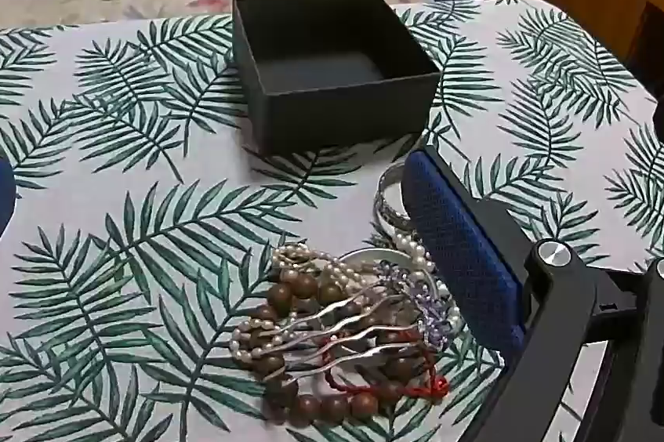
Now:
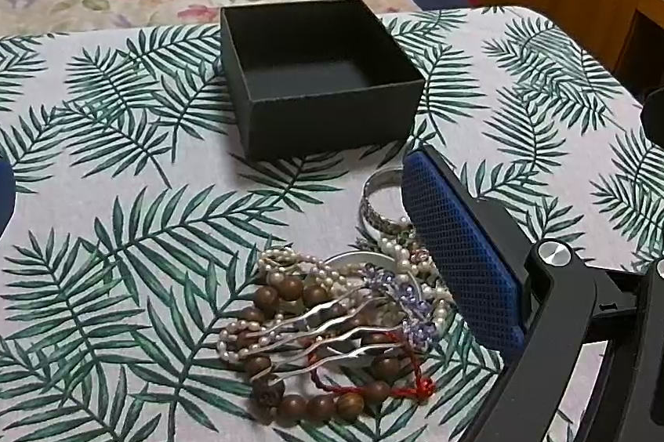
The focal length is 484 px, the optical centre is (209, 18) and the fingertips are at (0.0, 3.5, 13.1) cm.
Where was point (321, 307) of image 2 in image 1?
[336, 305]
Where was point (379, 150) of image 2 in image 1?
[393, 143]
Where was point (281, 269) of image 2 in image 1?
[295, 266]
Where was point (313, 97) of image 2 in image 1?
[327, 90]
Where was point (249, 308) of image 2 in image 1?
[263, 306]
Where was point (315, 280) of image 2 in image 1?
[330, 277]
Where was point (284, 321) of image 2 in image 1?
[298, 320]
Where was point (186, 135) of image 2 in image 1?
[198, 129]
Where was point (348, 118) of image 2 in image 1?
[362, 111]
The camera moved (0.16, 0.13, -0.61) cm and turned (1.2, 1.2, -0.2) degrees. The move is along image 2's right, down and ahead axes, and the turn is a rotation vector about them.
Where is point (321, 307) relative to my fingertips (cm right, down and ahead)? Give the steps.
Match in image 1: (336, 305)
Lens distortion: too large to triangulate
Estimated depth ≈ 20.6 cm
Right of the camera ≈ 5.6 cm
Down from the camera ≈ 14.5 cm
From the fingertips = (right, down, depth) - fingertips = (5.6, 14.5, 20.6) - (0.0, 3.5, 13.1) = (5.6, 11.0, 7.5) cm
Is that point where the fingertips would close? no
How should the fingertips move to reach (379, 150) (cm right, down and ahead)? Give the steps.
Match in image 1: (393, 143)
Lens distortion: too large to triangulate
Estimated depth ≈ 33.1 cm
Right of the camera ≈ 12.5 cm
Down from the camera ≈ 9.7 cm
From the fingertips = (right, down, depth) - fingertips = (12.5, 9.7, 33.1) - (0.0, 3.5, 13.1) = (12.5, 6.2, 20.0) cm
Is that point where the fingertips would close? no
